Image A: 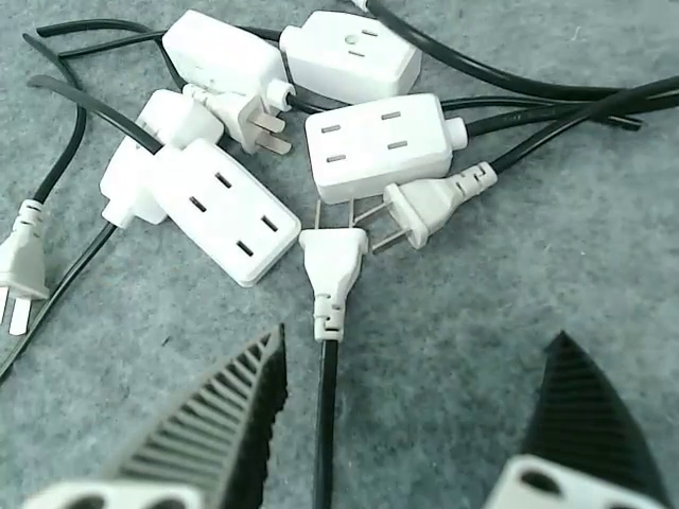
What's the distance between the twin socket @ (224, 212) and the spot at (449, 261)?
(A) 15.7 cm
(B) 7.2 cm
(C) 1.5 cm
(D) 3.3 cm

(B) 7.2 cm

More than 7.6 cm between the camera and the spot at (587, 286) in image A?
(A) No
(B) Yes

(B) Yes

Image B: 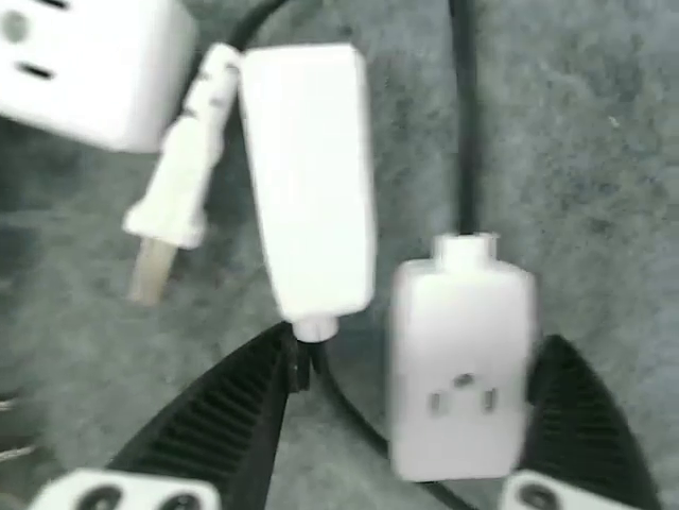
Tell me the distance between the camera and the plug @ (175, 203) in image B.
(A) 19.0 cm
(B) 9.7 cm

(B) 9.7 cm

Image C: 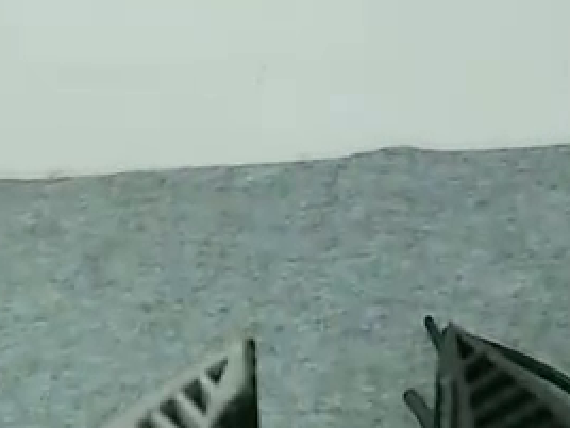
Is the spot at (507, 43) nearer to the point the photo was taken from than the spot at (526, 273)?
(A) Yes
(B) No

(B) No

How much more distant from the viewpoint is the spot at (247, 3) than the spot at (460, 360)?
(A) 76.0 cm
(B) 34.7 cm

(B) 34.7 cm

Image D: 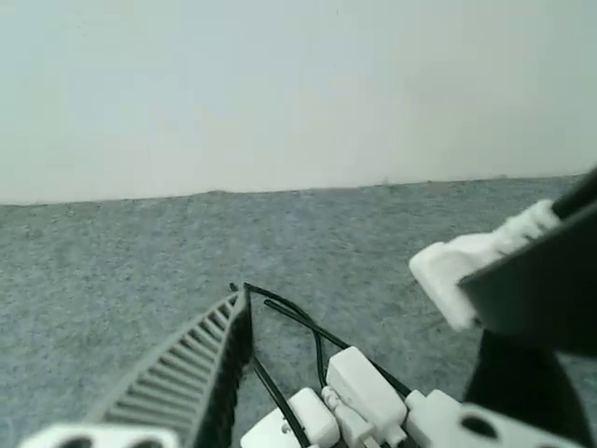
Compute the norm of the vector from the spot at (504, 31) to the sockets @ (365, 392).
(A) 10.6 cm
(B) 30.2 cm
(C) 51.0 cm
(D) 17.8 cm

(B) 30.2 cm

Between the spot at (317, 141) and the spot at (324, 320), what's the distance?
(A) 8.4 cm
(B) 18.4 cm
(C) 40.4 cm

(B) 18.4 cm

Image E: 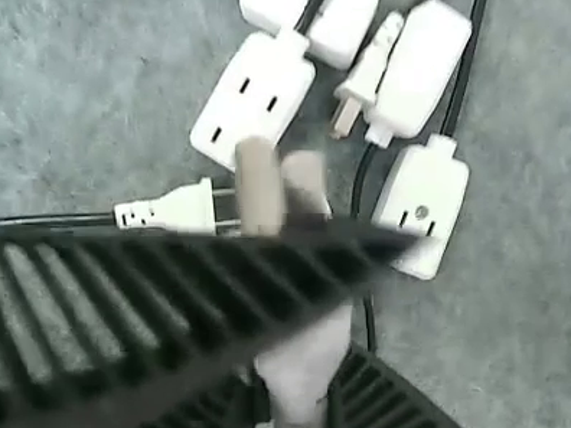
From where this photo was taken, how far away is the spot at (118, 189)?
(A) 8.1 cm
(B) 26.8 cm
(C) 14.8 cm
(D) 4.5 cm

(B) 26.8 cm

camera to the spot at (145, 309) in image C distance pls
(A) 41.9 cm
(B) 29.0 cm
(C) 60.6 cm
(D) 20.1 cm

(A) 41.9 cm

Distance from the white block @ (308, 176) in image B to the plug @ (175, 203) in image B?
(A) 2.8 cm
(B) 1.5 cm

(A) 2.8 cm

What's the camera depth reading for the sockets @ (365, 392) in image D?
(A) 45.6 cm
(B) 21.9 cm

(B) 21.9 cm

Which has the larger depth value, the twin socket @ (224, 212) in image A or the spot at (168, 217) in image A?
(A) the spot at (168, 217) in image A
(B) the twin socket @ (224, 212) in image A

(A) the spot at (168, 217) in image A

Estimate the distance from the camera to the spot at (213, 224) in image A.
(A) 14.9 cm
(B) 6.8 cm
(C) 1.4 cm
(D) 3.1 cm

(A) 14.9 cm

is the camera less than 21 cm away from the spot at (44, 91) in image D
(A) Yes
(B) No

(B) No

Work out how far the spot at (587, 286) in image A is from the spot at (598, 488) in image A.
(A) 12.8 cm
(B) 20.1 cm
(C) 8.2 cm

(C) 8.2 cm

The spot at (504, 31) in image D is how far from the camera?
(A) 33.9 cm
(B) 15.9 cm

(A) 33.9 cm

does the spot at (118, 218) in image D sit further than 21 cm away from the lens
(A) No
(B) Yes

(B) Yes

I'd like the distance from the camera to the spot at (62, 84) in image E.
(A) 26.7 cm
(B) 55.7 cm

(A) 26.7 cm

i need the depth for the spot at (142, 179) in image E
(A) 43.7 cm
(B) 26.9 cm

(B) 26.9 cm

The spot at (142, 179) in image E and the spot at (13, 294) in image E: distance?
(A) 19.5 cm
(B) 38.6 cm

(A) 19.5 cm

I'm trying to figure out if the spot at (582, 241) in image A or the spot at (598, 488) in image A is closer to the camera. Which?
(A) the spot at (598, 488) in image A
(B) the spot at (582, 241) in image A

(A) the spot at (598, 488) in image A

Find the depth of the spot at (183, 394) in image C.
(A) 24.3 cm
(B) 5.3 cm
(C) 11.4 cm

(C) 11.4 cm

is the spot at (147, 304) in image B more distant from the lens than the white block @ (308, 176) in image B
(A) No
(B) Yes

(B) Yes

